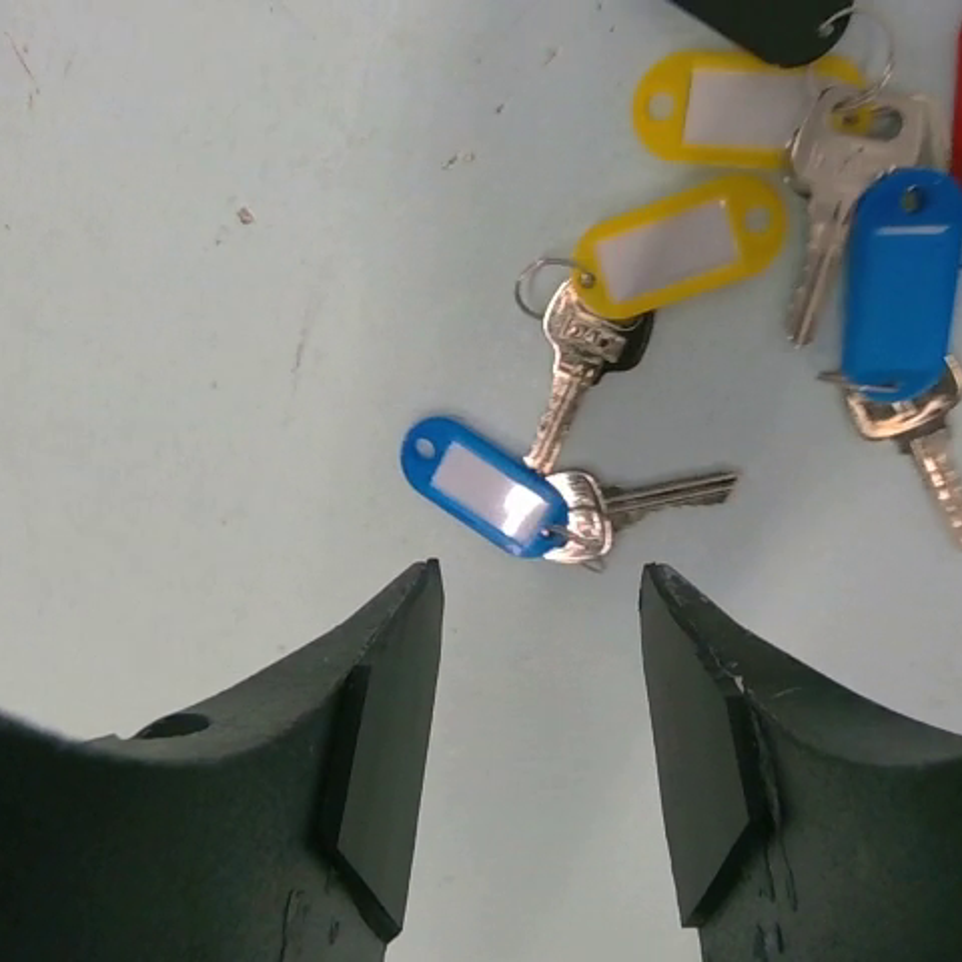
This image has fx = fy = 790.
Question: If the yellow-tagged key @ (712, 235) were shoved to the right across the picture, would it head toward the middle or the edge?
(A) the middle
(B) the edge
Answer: B

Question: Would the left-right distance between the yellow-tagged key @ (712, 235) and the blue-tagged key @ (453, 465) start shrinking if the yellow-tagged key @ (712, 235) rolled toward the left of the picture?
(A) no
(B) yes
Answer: B

